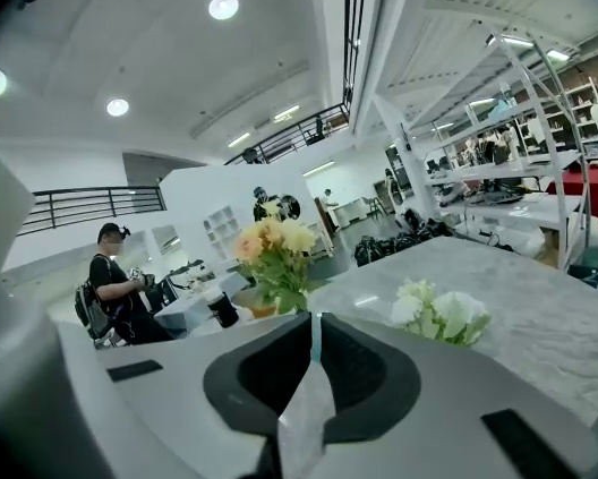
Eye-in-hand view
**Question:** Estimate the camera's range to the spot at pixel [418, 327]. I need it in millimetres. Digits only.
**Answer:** 183

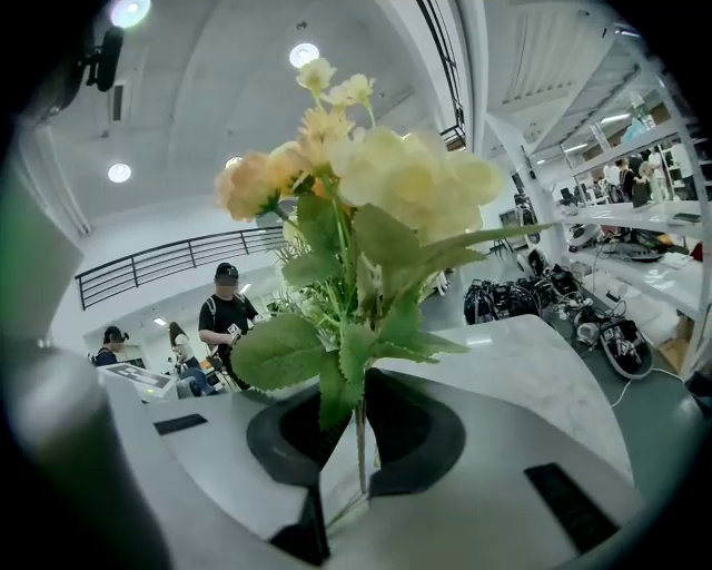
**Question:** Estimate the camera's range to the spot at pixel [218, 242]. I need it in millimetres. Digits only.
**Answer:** 3818

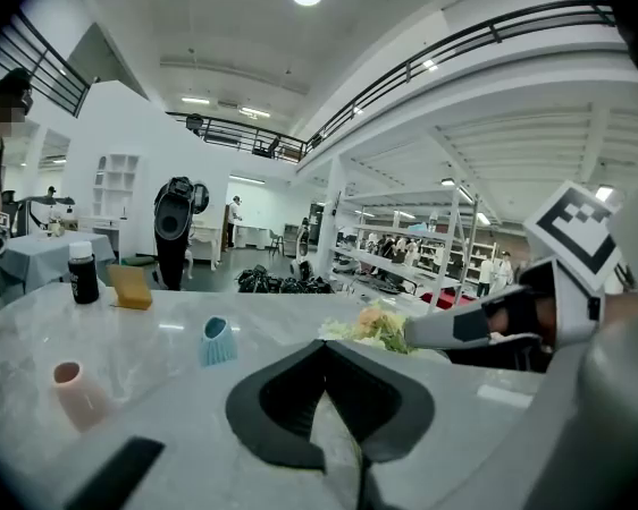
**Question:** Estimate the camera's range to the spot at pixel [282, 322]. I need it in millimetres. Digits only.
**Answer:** 449

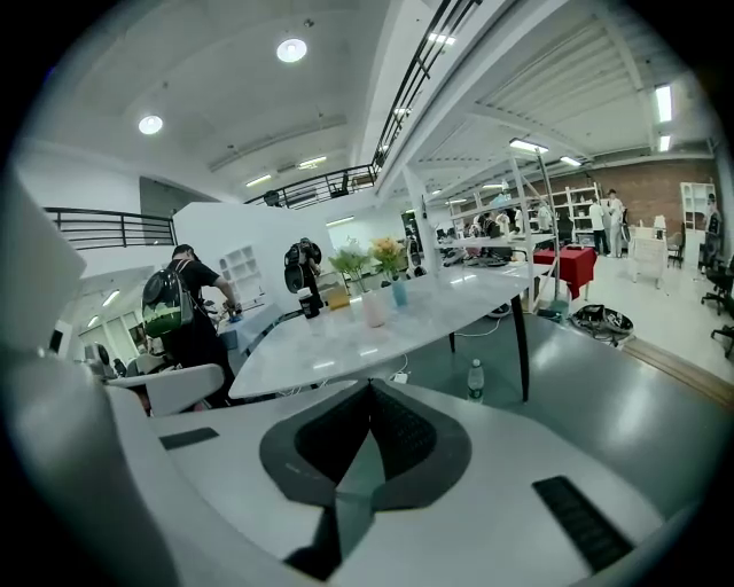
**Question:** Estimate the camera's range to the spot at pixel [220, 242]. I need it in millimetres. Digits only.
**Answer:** 3133

